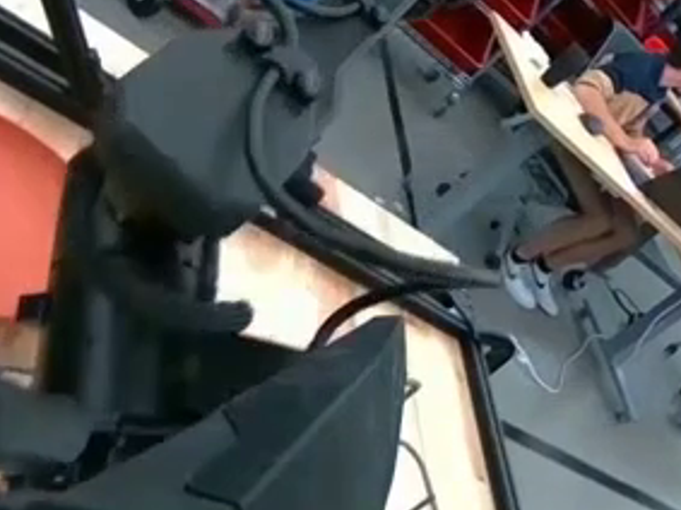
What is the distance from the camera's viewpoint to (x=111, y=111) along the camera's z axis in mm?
279

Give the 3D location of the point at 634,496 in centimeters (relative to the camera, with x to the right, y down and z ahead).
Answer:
(109.4, 91.3, 280.1)

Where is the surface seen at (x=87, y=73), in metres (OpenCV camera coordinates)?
(-0.214, -0.160, 0.732)

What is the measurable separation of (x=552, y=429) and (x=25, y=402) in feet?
8.859

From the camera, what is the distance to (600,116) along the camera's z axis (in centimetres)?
270.3

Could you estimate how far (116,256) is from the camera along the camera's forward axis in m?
0.314

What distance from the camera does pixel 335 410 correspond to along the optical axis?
79 mm

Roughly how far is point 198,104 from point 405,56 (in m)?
3.869

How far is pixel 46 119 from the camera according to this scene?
2.417 ft

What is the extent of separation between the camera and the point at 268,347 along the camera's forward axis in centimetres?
30.4

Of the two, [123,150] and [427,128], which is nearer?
[123,150]

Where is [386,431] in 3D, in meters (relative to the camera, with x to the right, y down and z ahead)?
(0.006, 0.021, 0.097)

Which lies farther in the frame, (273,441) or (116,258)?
(116,258)

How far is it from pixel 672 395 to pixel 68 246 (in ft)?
12.731

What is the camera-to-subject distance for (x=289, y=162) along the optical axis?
29.4cm

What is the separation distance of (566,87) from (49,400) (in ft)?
8.605

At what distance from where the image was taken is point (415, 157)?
340.0 cm

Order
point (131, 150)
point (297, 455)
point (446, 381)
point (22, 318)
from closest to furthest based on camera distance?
point (297, 455) → point (131, 150) → point (22, 318) → point (446, 381)

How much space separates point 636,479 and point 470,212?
131.7 cm

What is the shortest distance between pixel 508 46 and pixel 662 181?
712 millimetres

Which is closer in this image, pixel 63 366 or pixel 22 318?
pixel 63 366

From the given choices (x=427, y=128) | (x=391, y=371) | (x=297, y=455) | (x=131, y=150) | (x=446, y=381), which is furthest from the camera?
(x=427, y=128)

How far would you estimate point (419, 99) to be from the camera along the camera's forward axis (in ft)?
12.764
